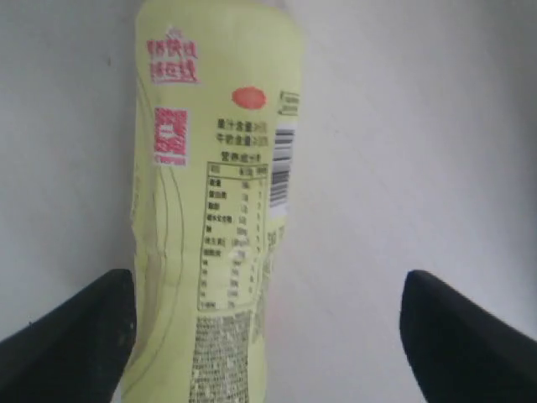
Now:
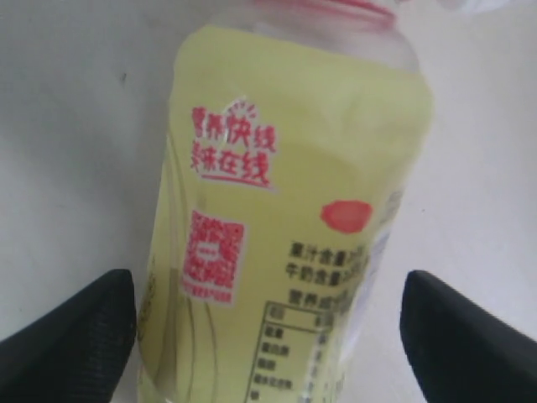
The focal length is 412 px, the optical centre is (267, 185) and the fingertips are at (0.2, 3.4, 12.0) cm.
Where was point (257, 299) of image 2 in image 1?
[202, 160]
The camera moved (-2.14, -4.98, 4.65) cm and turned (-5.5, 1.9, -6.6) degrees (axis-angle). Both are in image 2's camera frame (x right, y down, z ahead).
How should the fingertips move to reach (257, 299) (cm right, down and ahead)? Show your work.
Match in image 1: (202, 160)
Lens distortion: small
Corrected for the turn = (202, 160) rotated by (5.5, -1.9, 6.6) degrees = (193, 112)
Disparity in y = 112 - 299 = -187 px
Pixels from centre = 112 - 185 = -73 px
Depth = (focal length * move down - pixels from centre * move ahead) / disparity = (412 * (-4.98) - (-73) * 4.65) / (-187) = (-2051.76 - (-339.45)) / (-187) = -1712.31 / (-187) = 9.2 cm
Right of the camera = (x - centre x) * depth / focal length = (257 - 267) * 9.2 / 412 = -0.2 cm
Down from the camera = (y - centre y) * depth / focal length = (299 - 185) * 9.2 / 412 = 2.5 cm
Offset = (right, down, depth) - fingertips = (-0.2, 2.5, 9.2) - (0.2, 3.4, 12.0) = (-0.4, -0.9, -2.8) cm
If I closed now, would that point be between the fingertips? maybe
